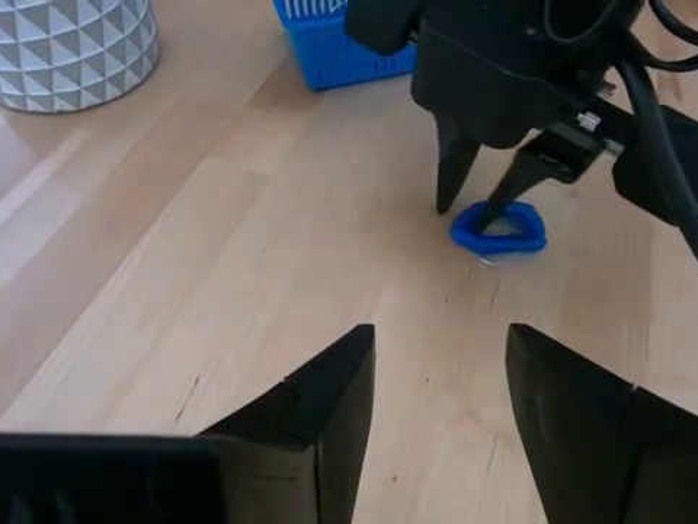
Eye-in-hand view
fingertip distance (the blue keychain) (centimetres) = 17
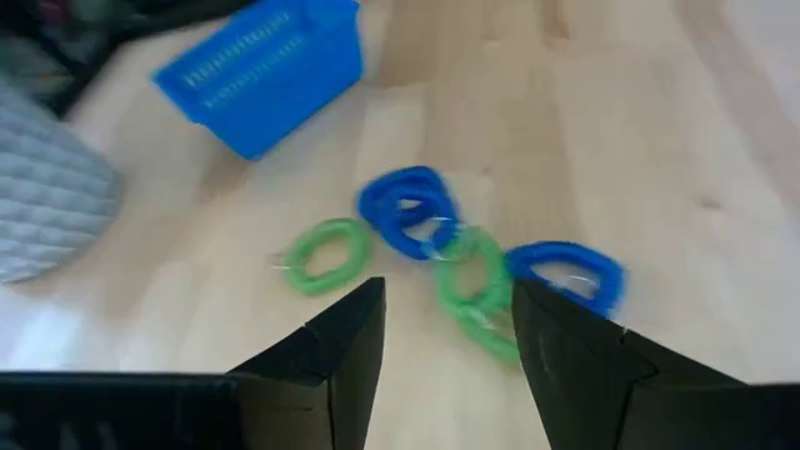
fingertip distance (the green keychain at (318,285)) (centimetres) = 14
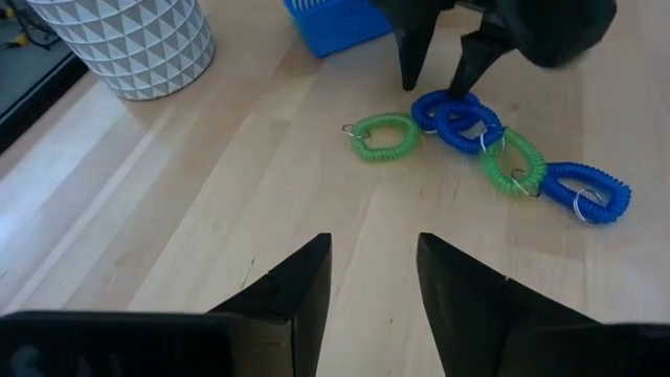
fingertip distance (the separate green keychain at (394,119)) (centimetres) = 20
